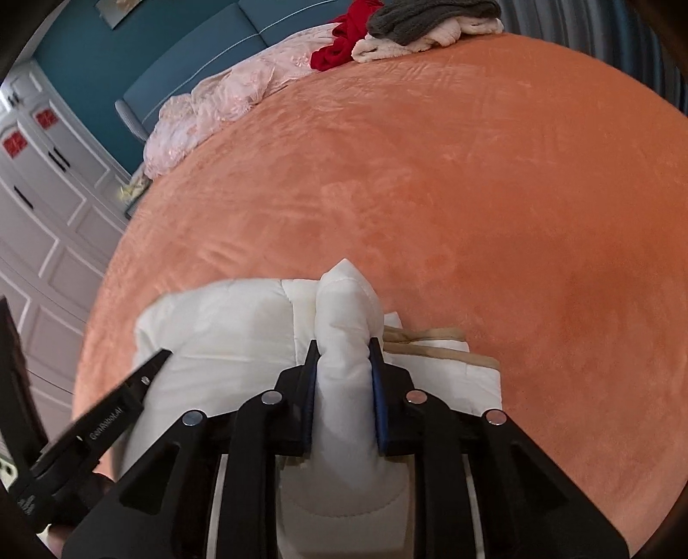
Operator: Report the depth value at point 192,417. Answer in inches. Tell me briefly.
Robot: Around 2.5 inches.
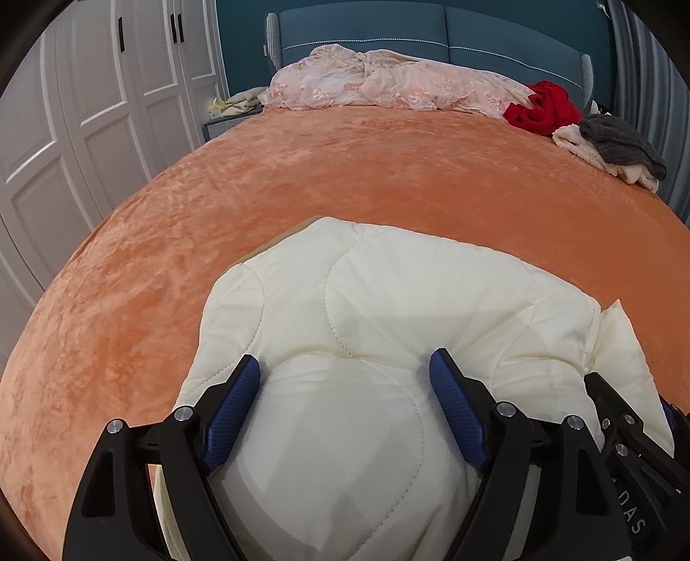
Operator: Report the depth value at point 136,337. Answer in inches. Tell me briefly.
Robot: Around 6.4 inches.
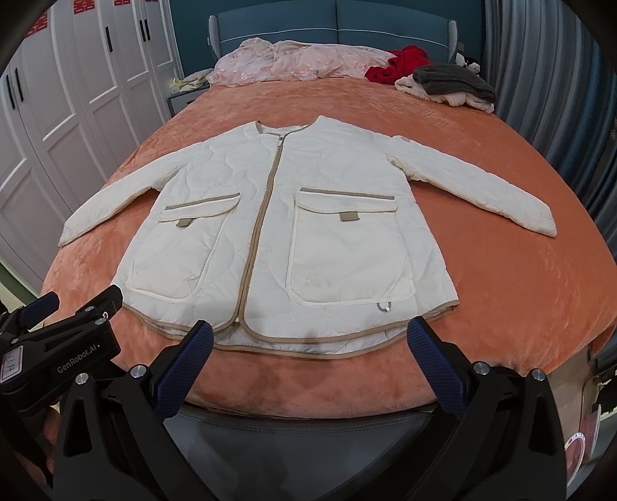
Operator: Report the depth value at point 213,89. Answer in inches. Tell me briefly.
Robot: Around 45.5 inches.
